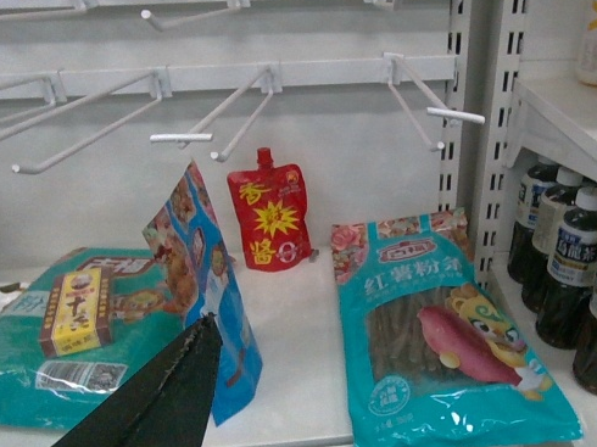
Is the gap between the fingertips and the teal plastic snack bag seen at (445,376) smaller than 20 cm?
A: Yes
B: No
B

